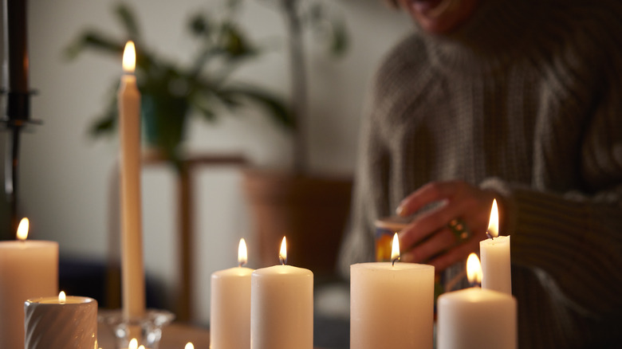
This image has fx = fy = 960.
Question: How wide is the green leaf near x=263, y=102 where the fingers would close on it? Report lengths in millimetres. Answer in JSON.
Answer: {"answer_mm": 37}

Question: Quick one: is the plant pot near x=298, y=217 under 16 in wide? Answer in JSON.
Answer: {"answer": true}

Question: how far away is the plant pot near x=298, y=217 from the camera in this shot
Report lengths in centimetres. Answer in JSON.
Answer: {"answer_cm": 208.6}

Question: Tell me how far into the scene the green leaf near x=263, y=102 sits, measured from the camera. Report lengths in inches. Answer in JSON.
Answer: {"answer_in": 93.0}

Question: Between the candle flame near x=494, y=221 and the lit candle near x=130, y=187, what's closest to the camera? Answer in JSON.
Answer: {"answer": "candle flame"}

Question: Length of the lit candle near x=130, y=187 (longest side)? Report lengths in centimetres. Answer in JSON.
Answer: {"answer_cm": 27.9}

